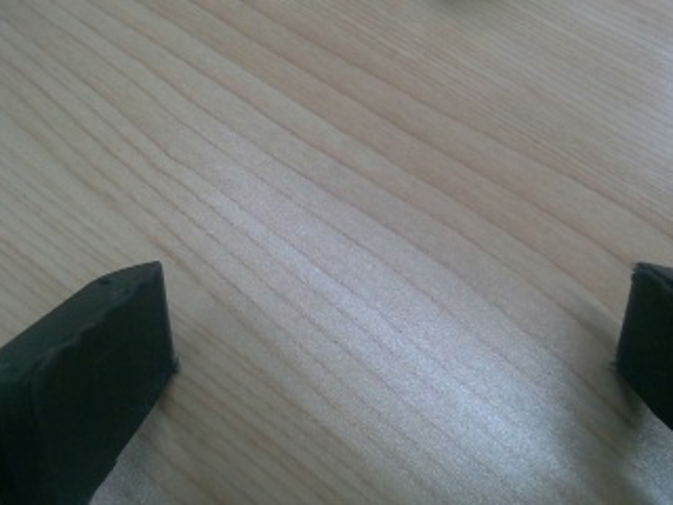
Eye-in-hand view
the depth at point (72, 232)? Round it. 11 cm.
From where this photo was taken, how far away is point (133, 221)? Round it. 11 cm.
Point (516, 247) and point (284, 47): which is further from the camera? Point (284, 47).
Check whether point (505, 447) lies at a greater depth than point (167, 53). Nope.
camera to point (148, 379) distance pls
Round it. 8 cm.
